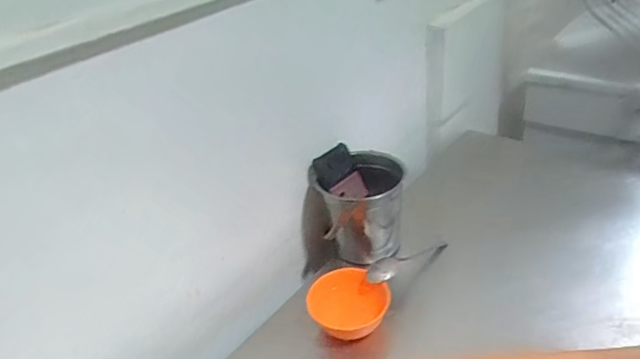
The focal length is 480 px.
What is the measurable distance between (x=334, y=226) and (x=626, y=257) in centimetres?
42.6

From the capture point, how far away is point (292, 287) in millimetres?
801

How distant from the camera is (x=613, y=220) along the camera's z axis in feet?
2.462

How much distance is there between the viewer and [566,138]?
3.724 feet

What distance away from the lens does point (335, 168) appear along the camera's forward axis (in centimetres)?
74.8

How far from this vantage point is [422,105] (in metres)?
1.172

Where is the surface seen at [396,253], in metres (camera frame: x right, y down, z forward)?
(0.119, 0.115, 0.745)

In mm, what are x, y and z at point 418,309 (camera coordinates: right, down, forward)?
(132, 174, 644)

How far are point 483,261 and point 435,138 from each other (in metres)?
0.537

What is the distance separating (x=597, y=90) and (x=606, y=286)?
539 millimetres

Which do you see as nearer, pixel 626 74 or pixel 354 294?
pixel 354 294

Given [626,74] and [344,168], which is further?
[626,74]

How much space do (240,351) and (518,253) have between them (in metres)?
0.426

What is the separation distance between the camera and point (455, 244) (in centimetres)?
74.4

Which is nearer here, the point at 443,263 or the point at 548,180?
the point at 443,263

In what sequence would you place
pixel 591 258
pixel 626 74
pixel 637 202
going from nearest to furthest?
1. pixel 591 258
2. pixel 637 202
3. pixel 626 74

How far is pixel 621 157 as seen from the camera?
95.4cm

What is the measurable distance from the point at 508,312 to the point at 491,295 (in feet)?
0.103

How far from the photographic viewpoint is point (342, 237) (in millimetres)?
727

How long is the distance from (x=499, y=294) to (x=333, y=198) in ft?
0.867

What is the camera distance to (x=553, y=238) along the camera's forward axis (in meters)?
0.728

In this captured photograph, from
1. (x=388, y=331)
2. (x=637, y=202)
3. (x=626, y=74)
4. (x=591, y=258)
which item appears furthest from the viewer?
(x=626, y=74)

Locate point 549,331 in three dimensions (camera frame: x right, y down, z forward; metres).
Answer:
(0.294, 0.195, 0.616)
